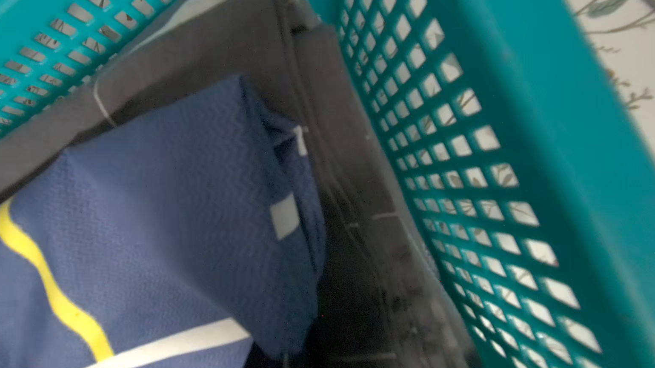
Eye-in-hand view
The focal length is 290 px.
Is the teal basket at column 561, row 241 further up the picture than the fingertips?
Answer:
Yes.
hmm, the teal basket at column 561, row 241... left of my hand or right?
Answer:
Right, I think.
